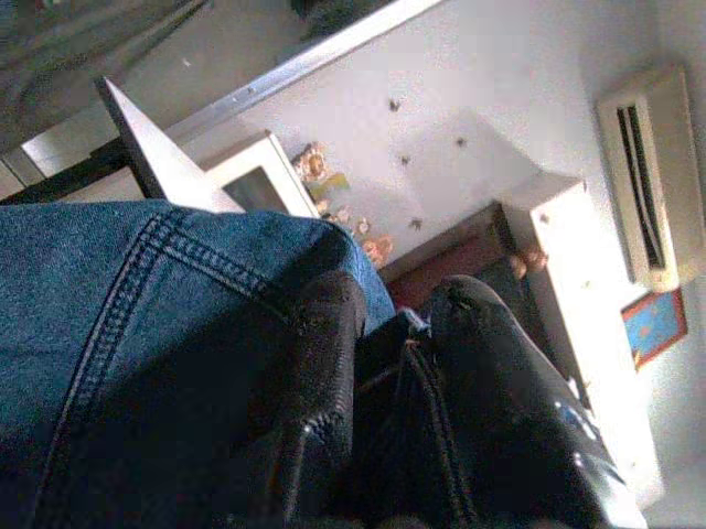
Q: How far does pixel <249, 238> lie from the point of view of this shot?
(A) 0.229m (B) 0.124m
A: (B)
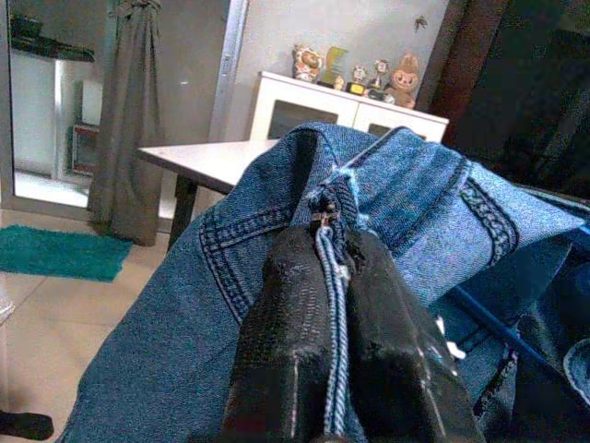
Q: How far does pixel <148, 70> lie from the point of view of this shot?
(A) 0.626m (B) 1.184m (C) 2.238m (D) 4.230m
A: (B)
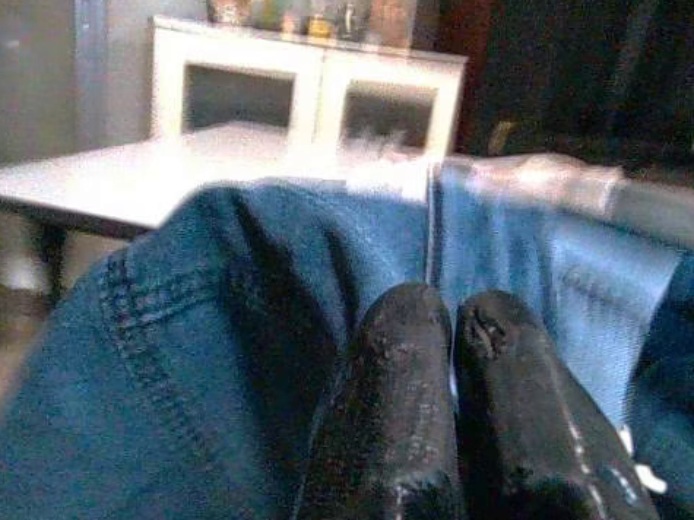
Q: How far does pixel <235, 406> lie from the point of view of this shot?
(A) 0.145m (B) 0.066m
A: (A)
